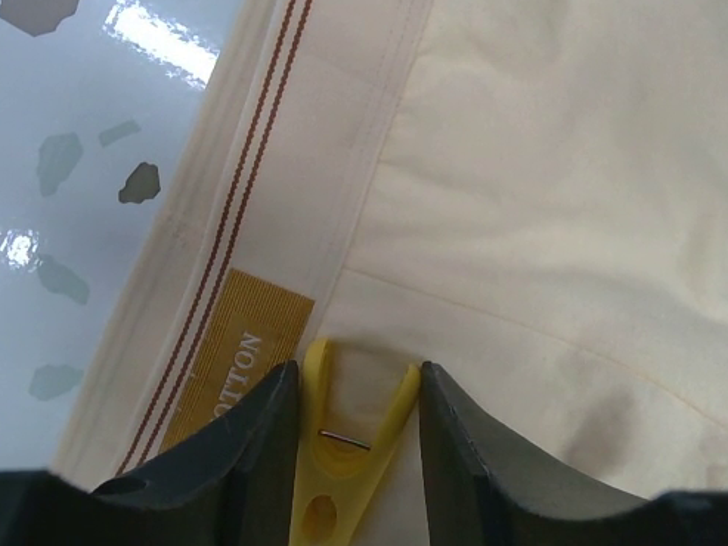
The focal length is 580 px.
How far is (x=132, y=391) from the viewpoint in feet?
0.488

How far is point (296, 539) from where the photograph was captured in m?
0.150

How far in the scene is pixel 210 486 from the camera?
6.9 cm

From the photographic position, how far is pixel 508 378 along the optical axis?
0.493 ft

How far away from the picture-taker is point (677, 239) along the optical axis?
0.505 ft

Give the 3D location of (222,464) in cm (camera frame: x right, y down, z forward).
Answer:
(-2.0, 2.7, 8.1)

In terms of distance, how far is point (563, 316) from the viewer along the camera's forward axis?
0.494 ft

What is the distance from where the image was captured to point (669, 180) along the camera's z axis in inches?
6.04

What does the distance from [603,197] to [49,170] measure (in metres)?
0.142

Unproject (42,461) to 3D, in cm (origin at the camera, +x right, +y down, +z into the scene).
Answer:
(-8.7, 5.1, 15.2)

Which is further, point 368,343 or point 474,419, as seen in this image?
point 368,343

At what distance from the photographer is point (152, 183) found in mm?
149

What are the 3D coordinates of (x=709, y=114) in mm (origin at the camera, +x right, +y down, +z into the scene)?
(91, -42, 153)

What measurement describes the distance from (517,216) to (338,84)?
5.6 centimetres

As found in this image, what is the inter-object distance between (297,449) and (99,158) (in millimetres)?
88

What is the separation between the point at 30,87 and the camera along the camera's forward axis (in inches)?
5.74

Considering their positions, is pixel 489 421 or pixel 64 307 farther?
pixel 64 307

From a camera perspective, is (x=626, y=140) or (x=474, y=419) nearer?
(x=474, y=419)

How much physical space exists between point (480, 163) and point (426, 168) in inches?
0.56

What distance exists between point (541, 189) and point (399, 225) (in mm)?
38

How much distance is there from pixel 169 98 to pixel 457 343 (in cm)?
9.6
